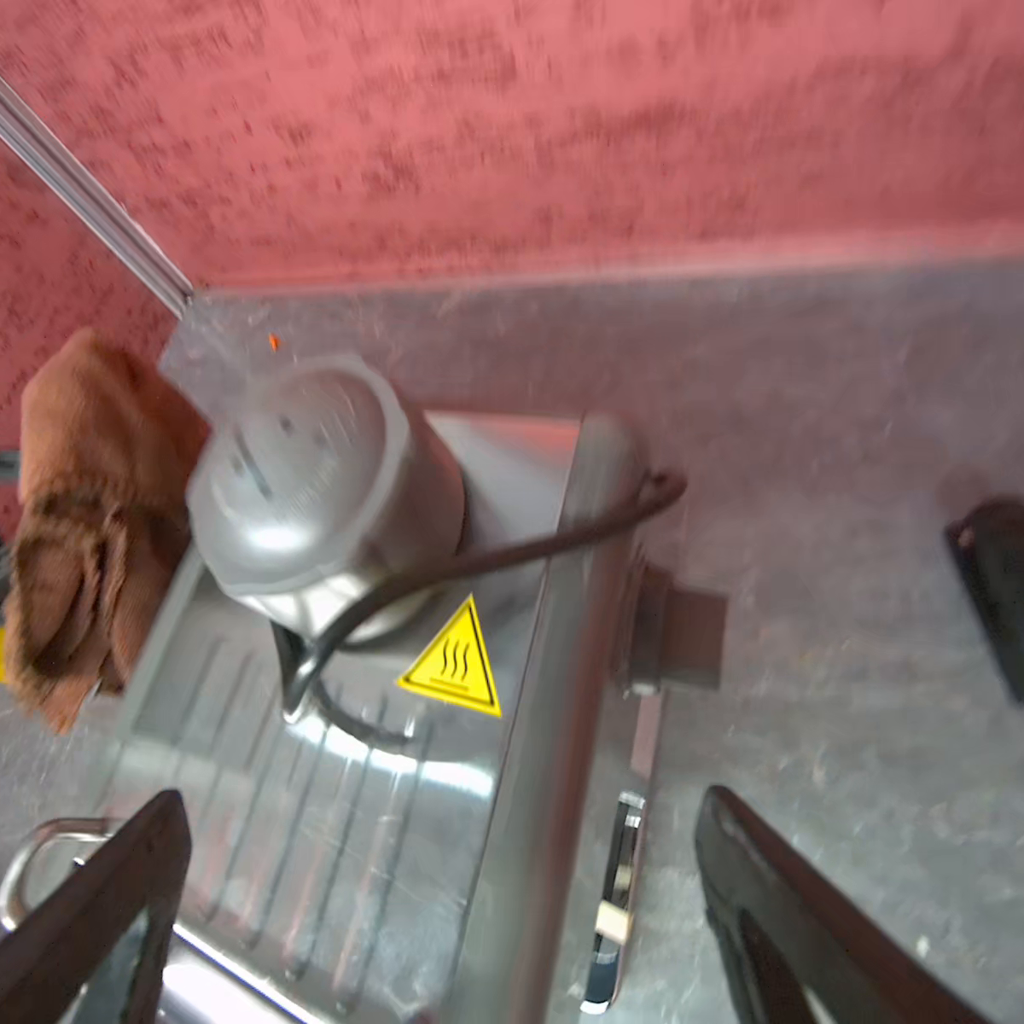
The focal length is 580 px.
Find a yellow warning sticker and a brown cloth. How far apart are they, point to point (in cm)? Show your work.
Yellow warning sticker: pixel (451, 673), depth ≈ 16.5 cm
Brown cloth: pixel (115, 435), depth ≈ 20.1 cm
Offset in the image plane ≈ 13.5 cm
Depth offset = 20.1 - 16.5 = 3.6 cm
Straight-line distance = sqrt(offset in the image plane^2 + depth offset^2) = sqrt(13.5^2 + 3.6^2) = 14.0 cm
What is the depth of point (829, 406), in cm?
42.9
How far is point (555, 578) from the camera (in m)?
0.168
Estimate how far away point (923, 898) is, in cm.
30.5
